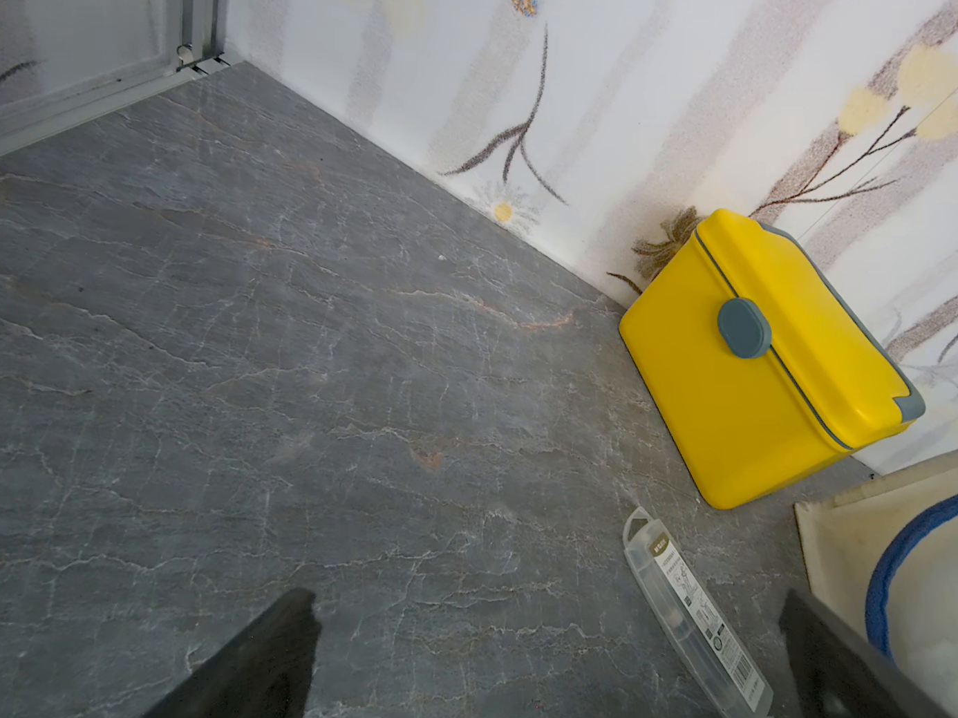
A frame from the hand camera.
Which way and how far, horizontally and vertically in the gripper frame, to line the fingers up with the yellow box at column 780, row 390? Shift 0.172 metres to the right and 0.094 metres down.
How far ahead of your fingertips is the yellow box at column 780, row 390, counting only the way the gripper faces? Close to 0.234 metres.
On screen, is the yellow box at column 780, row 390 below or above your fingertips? In the photo, the yellow box at column 780, row 390 is above the fingertips.
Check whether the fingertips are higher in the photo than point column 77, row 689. Yes.
